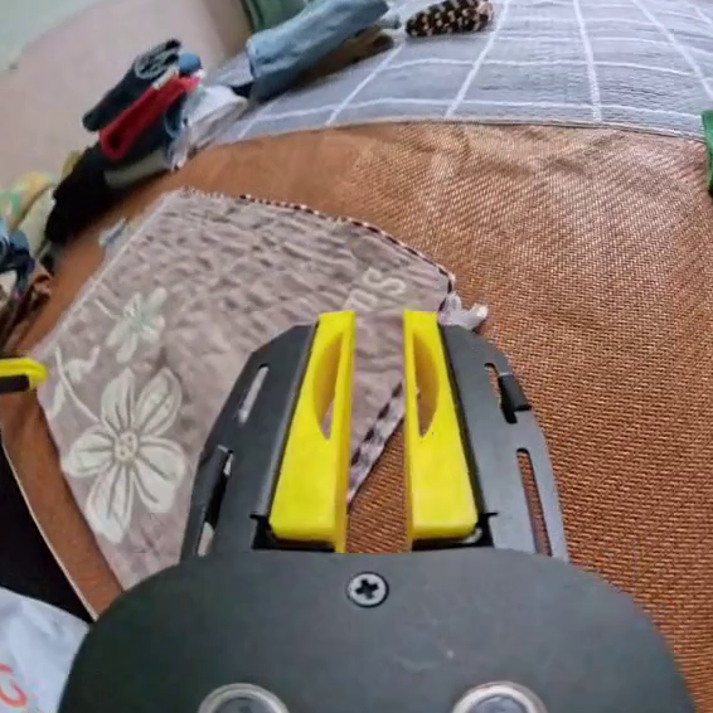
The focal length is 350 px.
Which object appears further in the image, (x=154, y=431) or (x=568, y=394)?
(x=154, y=431)

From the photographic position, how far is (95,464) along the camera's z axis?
11.86 inches

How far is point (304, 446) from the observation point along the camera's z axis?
7.8cm

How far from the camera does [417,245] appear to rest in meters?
0.312

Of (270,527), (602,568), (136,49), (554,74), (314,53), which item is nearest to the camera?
(270,527)

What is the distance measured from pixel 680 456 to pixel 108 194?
3.475ft

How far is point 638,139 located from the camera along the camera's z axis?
27.0 centimetres

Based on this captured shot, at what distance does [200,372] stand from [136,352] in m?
0.114

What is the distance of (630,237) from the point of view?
23.3cm

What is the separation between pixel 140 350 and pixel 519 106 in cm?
56.1

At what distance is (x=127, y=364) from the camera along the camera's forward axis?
35.2 centimetres

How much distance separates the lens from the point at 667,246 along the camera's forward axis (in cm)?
21.4

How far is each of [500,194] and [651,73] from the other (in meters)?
0.421

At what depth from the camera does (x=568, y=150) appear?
30.0 cm

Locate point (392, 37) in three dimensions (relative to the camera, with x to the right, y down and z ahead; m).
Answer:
(0.062, -0.724, 0.603)

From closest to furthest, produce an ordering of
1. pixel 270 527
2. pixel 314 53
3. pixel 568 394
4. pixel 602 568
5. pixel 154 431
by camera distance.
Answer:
1. pixel 270 527
2. pixel 602 568
3. pixel 568 394
4. pixel 154 431
5. pixel 314 53

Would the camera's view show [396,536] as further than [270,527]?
Yes

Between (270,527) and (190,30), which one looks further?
(190,30)

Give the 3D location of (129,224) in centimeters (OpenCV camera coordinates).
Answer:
(-44.2, -23.8, 57.7)

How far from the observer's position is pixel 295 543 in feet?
0.211

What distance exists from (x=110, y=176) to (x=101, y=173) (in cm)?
3.1

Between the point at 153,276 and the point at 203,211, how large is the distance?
12.9 cm

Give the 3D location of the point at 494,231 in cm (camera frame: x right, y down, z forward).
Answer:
(12.3, -11.2, 28.8)
